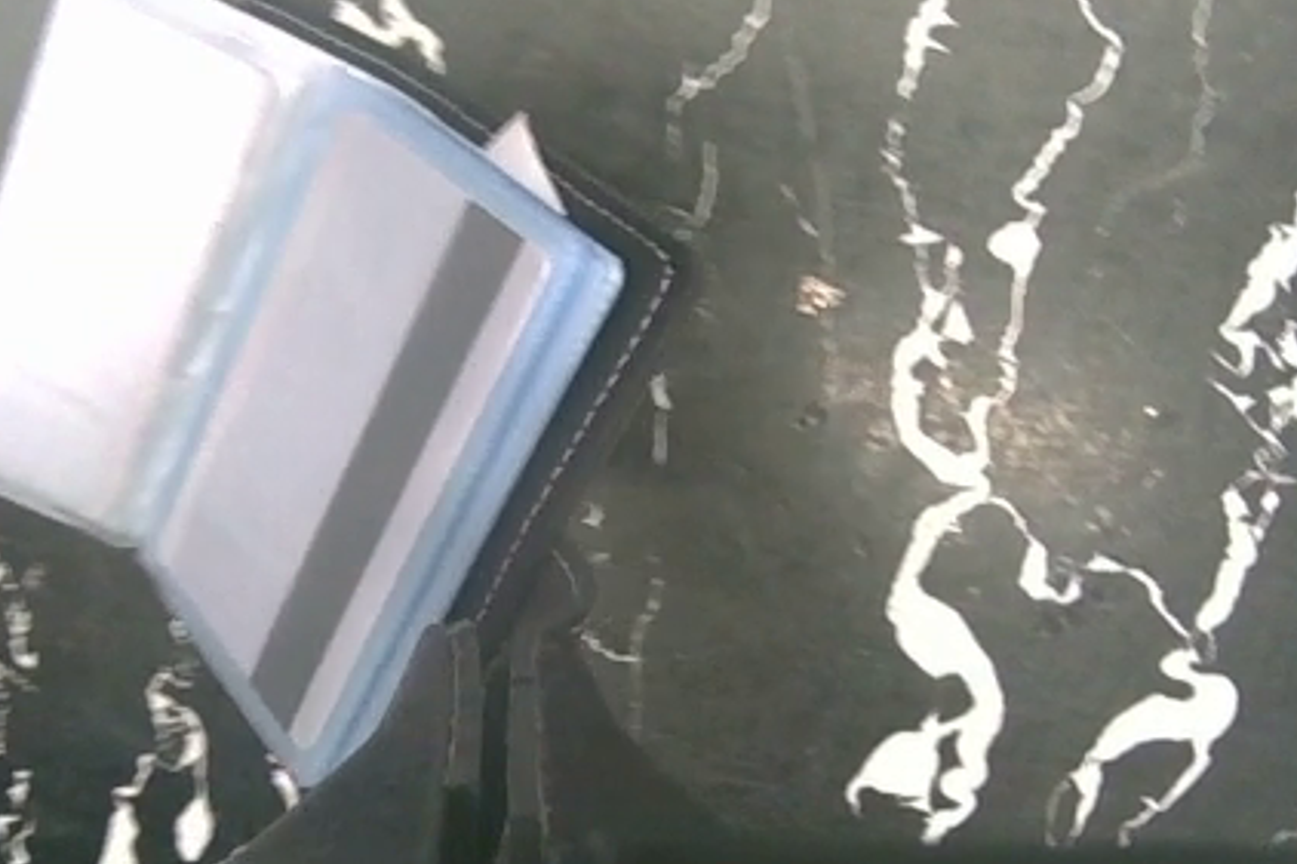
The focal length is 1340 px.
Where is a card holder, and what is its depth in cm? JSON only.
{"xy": [244, 315], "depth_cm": 23.1}
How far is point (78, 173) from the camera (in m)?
0.226
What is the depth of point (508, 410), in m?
0.209
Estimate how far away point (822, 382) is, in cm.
22.5
